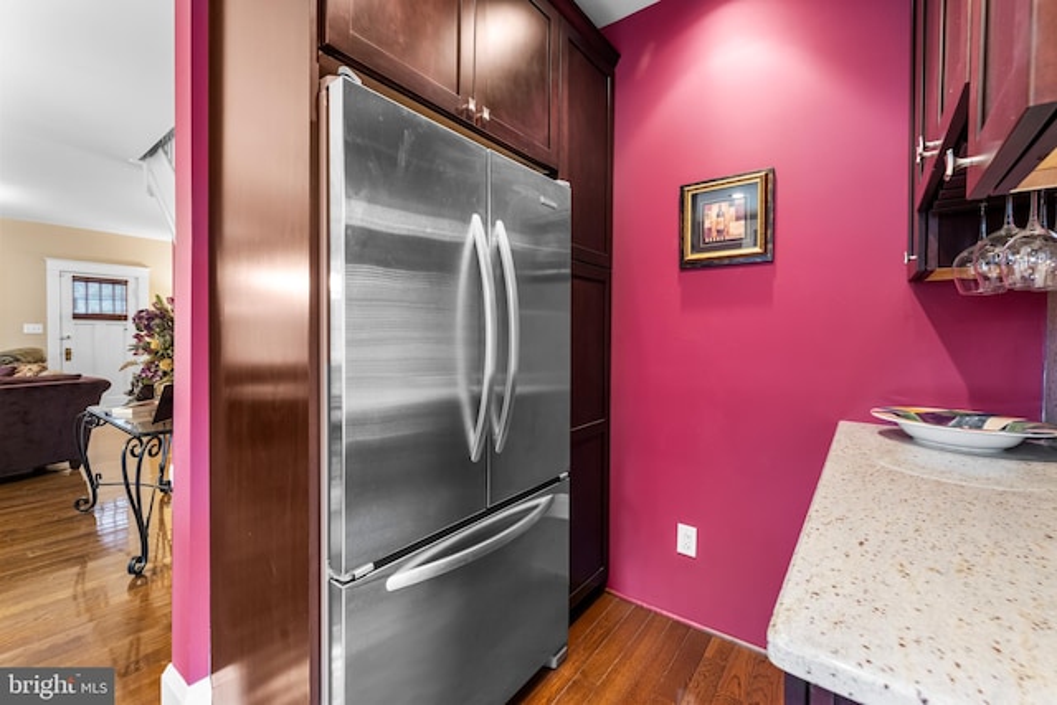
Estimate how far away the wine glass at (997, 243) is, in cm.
103.8
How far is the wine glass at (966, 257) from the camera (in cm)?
116.9
